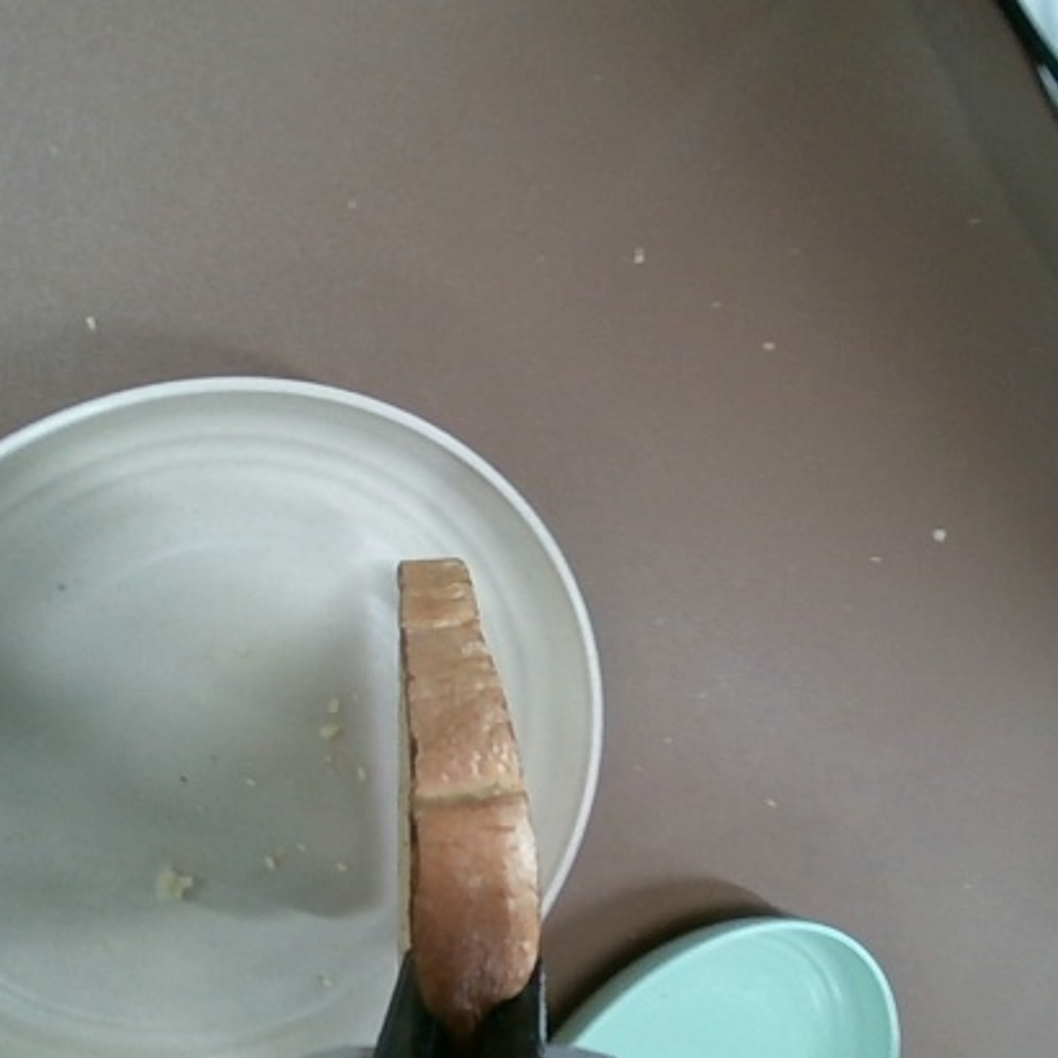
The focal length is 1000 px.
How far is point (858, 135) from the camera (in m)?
0.33
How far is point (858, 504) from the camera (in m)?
0.37
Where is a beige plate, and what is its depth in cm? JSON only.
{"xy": [89, 778], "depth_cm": 24.6}
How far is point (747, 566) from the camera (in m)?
0.35
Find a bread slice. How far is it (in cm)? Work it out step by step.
Position in the image: (465, 827)
Edges: (409, 802), (527, 798)
Size in pixels = sqrt((527 - 409)**2 + (802 - 798)**2) = 118 px
True size ~ 1.7 cm
Distance from the camera = focal length * true size / size in pixels = 1000 * 1.7 / 118 = 14.4 cm
